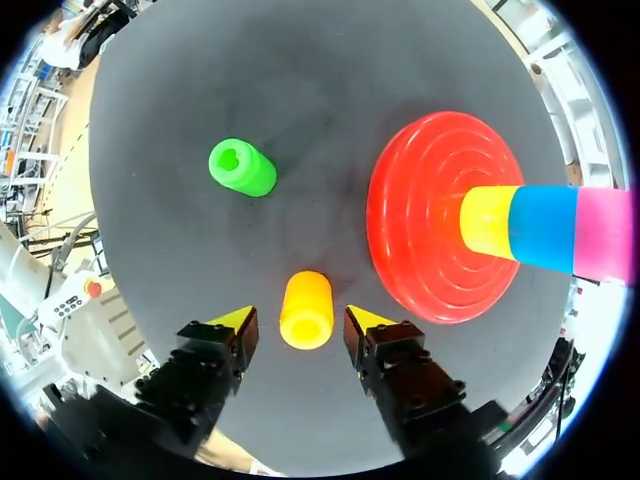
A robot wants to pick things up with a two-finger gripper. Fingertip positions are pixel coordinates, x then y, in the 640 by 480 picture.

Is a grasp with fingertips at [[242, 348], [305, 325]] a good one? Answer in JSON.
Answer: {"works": false, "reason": "finger_hits_object"}

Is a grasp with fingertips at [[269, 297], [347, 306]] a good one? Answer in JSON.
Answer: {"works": true}

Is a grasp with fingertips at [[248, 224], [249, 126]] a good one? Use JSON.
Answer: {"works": true}

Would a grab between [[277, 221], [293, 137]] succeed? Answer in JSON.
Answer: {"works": false, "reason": "slips"}

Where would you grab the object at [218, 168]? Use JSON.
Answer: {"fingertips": [[231, 207], [269, 139]]}

